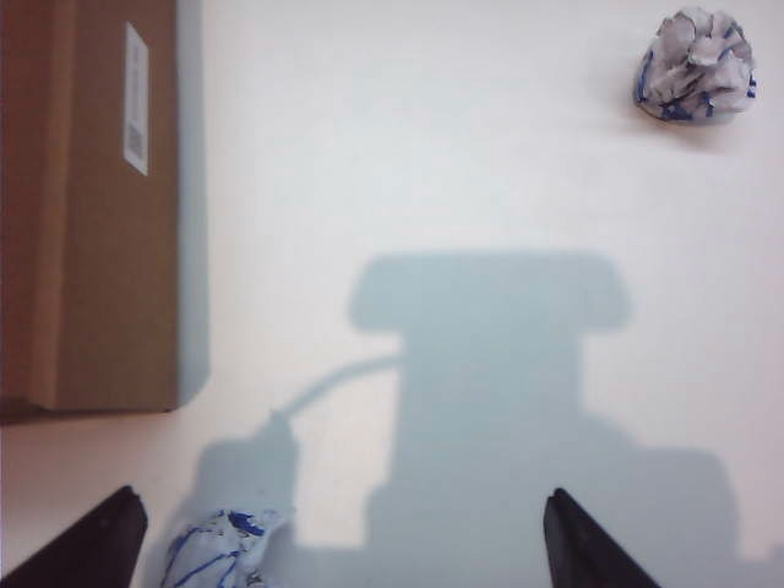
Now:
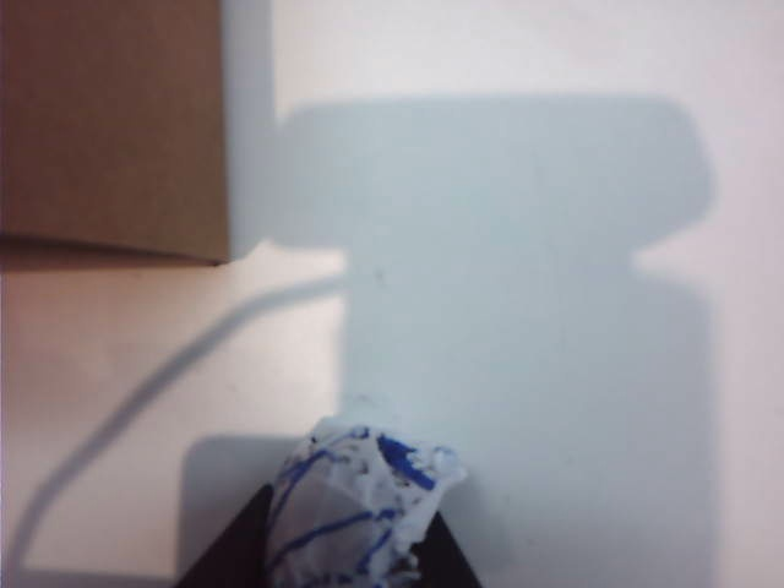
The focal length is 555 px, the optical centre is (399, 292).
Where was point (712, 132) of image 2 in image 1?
[440, 317]
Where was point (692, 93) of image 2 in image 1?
[427, 295]
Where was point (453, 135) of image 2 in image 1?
[295, 325]
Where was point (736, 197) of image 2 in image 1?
[457, 353]
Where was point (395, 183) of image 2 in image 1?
[261, 355]
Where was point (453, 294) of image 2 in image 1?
[298, 421]
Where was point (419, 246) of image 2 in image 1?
[276, 392]
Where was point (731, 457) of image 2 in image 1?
[472, 514]
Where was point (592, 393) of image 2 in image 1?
[384, 478]
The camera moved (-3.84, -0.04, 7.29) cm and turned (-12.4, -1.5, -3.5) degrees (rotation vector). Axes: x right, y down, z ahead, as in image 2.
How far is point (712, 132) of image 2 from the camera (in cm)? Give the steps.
Match in image 1: (440, 317)
Lens distortion: small
Without the rotation = (440, 317) rotated by (12.4, 1.5, 3.5) degrees = (457, 199)
Disparity in x = 457 - 712 = -255 px
Pixels from centre = 457 - 399 = 58 px
Depth = (focal length * move right - pixels from centre * move ahead) / disparity = (555 * (-3.84) - 58 * 7.29) / (-255) = (-2131.2 - 422.82) / (-255) = -2554.02 / (-255) = 10.0 cm
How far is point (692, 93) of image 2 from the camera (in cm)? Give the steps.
Match in image 1: (427, 295)
Lens distortion: small
Without the rotation = (427, 295) rotated by (12.4, 1.5, 3.5) degrees = (446, 175)
Disparity in x = 446 - 692 = -246 px
Pixels from centre = 446 - 399 = 47 px
Depth = (focal length * move right - pixels from centre * move ahead) / disparity = (555 * (-3.84) - 47 * 7.29) / (-246) = (-2131.2 - 342.63) / (-246) = -2473.83 / (-246) = 10.1 cm
